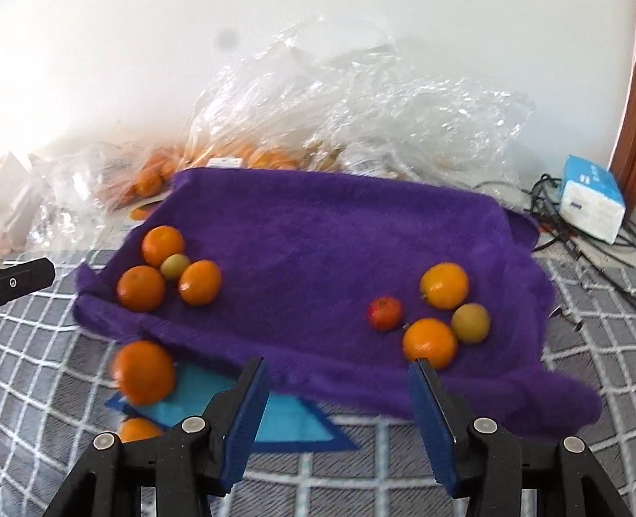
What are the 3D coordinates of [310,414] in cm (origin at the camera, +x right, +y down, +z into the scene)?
(-0.6, 9.2, 17.2)

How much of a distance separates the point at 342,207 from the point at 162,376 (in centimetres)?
22.6

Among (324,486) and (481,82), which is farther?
(481,82)

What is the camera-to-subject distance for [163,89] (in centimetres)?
40.2

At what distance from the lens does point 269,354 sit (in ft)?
0.54

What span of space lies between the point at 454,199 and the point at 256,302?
20.6 cm

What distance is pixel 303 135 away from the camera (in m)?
0.38

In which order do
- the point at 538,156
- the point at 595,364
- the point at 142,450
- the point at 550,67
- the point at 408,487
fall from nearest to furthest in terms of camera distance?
the point at 142,450 → the point at 408,487 → the point at 595,364 → the point at 550,67 → the point at 538,156

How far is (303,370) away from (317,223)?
172mm

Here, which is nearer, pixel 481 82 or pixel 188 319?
pixel 188 319

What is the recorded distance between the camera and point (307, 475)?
0.14m

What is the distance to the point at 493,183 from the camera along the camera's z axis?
1.127 ft

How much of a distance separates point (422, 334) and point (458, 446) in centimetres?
11.9

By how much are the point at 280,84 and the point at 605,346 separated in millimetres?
446

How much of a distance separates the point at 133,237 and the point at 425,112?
0.34 meters

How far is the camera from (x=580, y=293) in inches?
8.53

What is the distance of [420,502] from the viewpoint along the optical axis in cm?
12.4

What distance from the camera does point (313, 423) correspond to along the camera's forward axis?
6.60 inches

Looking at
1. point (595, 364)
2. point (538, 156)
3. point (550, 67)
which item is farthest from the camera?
point (538, 156)

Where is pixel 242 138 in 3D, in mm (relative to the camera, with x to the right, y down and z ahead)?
(-99, -157, 385)

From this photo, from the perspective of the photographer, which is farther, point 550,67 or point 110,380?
point 550,67

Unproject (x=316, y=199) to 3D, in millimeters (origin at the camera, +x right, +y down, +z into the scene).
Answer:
(-2, -61, 321)

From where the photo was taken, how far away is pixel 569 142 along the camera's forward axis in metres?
0.37
